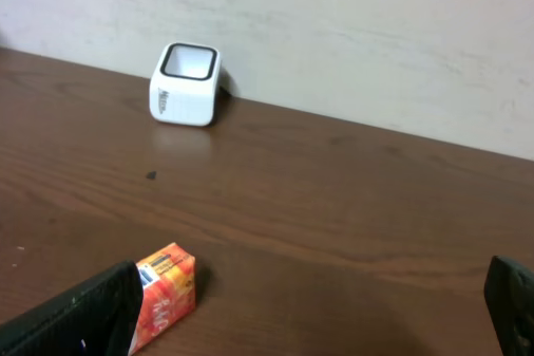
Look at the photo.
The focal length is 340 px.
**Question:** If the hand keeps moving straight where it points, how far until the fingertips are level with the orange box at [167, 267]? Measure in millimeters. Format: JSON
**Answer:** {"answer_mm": 101}

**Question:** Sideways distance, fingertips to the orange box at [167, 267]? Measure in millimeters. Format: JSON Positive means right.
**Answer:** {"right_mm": -92}

